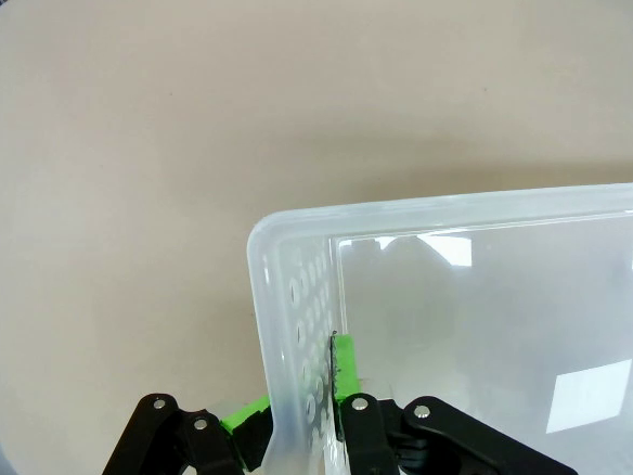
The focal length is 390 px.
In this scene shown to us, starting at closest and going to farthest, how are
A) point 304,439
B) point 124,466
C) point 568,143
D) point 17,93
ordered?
point 124,466 < point 304,439 < point 568,143 < point 17,93

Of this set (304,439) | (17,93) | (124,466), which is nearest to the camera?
(124,466)

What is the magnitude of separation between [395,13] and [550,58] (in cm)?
9.5

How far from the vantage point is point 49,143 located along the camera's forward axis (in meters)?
0.231

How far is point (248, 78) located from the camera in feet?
0.684

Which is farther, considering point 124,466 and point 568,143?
point 568,143

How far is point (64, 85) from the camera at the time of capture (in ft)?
0.741

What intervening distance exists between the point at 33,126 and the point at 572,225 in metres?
0.357

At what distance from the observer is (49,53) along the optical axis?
22.7 cm

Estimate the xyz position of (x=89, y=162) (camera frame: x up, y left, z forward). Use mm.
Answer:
(50, 149, 226)

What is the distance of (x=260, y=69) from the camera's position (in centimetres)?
20.7

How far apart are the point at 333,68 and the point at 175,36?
10.3 cm

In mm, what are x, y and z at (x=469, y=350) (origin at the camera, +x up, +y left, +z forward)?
(-58, -80, 187)

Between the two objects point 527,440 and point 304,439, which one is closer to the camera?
point 304,439

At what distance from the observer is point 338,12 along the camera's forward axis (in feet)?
0.653

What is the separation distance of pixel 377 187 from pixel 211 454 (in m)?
0.154

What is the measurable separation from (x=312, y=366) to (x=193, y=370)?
128mm

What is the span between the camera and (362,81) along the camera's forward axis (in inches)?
7.89

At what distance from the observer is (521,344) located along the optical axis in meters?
0.183

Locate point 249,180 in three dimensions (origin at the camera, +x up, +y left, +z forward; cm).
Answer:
(3.1, 3.7, 21.3)

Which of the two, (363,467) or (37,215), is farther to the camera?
(37,215)

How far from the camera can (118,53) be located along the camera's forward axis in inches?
8.59

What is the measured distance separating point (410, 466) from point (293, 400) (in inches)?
1.61
